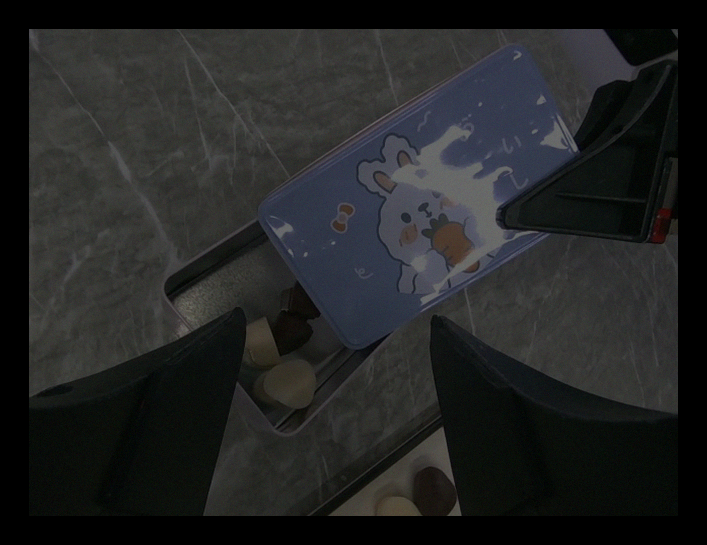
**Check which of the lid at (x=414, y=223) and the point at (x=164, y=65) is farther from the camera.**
the point at (x=164, y=65)

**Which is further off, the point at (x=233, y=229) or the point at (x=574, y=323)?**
the point at (x=574, y=323)

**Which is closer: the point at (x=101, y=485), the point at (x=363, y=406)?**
the point at (x=101, y=485)

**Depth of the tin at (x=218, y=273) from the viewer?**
278mm

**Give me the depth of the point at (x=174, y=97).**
305mm

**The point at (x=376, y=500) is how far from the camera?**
272mm

